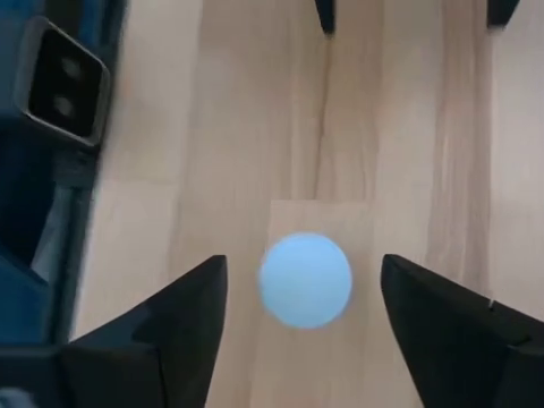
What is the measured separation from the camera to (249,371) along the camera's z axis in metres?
0.158

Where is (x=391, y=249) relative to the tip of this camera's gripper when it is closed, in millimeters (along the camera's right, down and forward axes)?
(42, 1, 47)

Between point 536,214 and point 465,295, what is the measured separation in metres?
0.099

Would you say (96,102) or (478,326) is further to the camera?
(96,102)

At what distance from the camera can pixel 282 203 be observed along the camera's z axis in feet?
0.551

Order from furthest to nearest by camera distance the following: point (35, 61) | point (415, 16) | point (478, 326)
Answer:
point (415, 16)
point (35, 61)
point (478, 326)

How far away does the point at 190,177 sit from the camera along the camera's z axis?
17.8 centimetres

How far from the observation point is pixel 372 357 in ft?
0.494

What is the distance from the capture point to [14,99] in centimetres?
13.9

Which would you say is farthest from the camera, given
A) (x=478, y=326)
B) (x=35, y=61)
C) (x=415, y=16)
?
(x=415, y=16)

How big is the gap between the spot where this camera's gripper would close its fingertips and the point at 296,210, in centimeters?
5.9

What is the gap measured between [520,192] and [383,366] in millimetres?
92

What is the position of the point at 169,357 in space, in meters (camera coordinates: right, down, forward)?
(-0.017, 0.026, 0.061)

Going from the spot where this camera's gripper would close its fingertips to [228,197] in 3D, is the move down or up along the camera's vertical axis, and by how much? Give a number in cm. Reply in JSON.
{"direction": "up", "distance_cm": 2.2}

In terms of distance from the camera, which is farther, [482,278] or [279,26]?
[279,26]

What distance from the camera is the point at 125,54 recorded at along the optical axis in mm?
196

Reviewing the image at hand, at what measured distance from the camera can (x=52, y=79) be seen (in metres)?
0.153

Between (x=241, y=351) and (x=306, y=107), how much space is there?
115 millimetres

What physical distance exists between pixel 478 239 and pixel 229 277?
108 millimetres

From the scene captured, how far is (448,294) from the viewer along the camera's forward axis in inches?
3.04

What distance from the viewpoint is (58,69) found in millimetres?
155

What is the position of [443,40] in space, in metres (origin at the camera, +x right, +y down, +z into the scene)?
(0.079, -0.075, 0.168)

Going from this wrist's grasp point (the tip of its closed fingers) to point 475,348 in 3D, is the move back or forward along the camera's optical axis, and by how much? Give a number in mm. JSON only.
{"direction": "back", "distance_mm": 44}

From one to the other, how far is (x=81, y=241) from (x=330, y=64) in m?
0.151

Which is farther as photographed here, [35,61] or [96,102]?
[96,102]

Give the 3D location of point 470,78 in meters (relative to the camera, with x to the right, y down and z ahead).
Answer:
(0.088, -0.056, 0.163)

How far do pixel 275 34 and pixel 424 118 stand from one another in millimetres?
83
